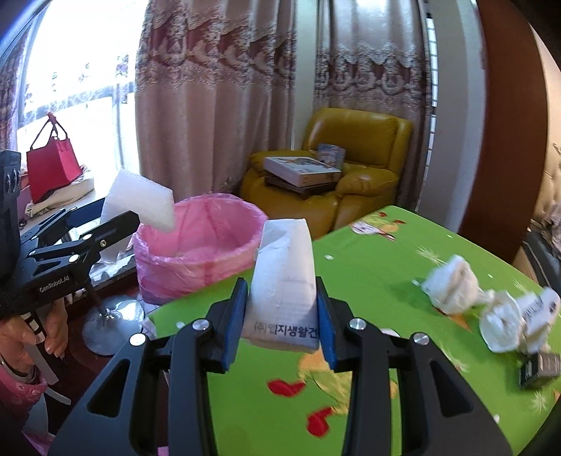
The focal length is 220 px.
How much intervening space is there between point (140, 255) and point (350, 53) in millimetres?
2104

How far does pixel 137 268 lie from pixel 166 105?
0.983 metres

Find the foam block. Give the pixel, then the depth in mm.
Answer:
(140,200), 154 mm

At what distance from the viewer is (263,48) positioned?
113.7cm

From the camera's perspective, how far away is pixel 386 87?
1.321 meters

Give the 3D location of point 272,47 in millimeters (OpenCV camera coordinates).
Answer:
(-58, -1332, 1147)

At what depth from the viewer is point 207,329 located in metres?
0.071

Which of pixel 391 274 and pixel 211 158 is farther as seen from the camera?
pixel 211 158

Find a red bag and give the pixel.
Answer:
[53,165]

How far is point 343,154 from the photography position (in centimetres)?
136.6

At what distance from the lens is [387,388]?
4.3cm

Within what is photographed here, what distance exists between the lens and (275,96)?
4.657 feet

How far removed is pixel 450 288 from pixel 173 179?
4.127ft

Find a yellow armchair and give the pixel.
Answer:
[351, 175]

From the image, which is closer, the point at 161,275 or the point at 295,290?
the point at 295,290

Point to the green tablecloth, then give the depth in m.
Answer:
[386, 316], 0.228 m

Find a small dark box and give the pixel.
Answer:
(540, 368)

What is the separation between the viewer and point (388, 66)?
1.208 m

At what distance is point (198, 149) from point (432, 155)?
1.530 meters

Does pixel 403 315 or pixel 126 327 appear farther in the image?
pixel 126 327

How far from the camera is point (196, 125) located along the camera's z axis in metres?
1.078

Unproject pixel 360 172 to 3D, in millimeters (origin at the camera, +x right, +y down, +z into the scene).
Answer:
(407, -300, 1023)
